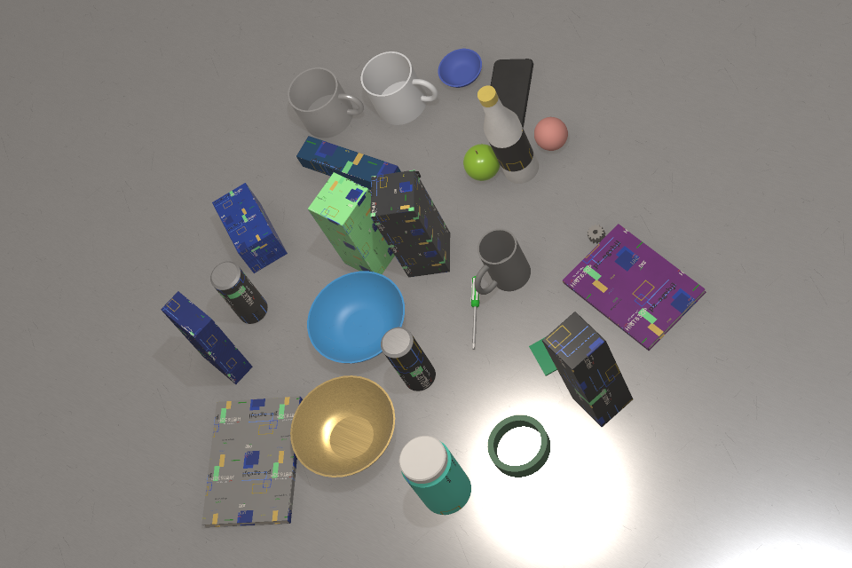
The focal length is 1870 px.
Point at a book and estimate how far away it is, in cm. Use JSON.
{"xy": [251, 463], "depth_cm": 302.3}
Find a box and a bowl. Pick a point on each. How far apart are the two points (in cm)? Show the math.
Box: pixel (351, 224), depth ≈ 299.6 cm
Bowl: pixel (460, 67), depth ≈ 328.6 cm
Gap across the image ≈ 33.7 cm
Depth gap = 328.6 − 299.6 = 29.0 cm
Distance = √(gap across the image² + depth gap²) = √(33.7² + 29.0²) = 44.5 cm
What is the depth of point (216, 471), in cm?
303.5
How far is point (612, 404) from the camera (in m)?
2.862
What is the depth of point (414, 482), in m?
2.791
